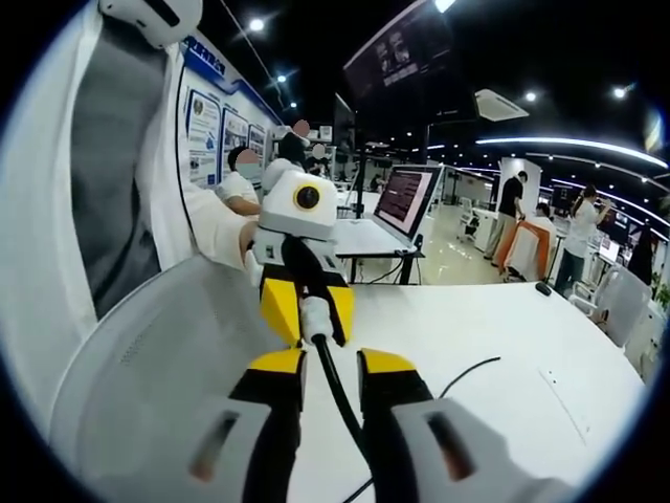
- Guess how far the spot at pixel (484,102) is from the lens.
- around 1986 millimetres
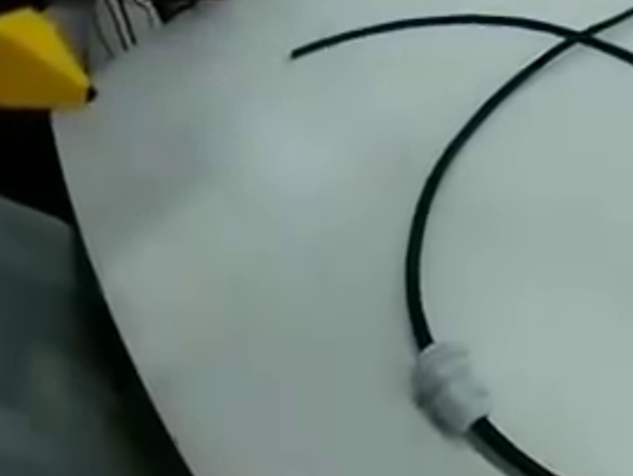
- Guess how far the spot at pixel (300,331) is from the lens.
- around 220 millimetres
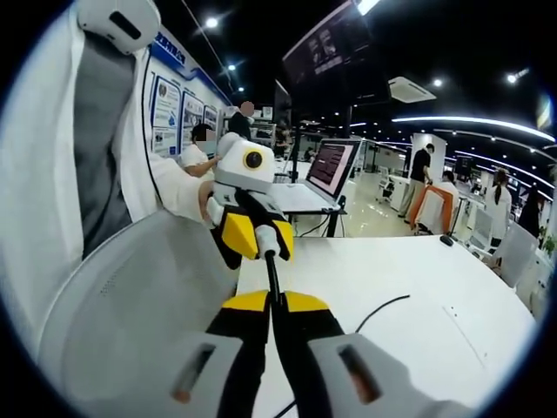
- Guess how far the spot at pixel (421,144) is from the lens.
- around 4141 millimetres
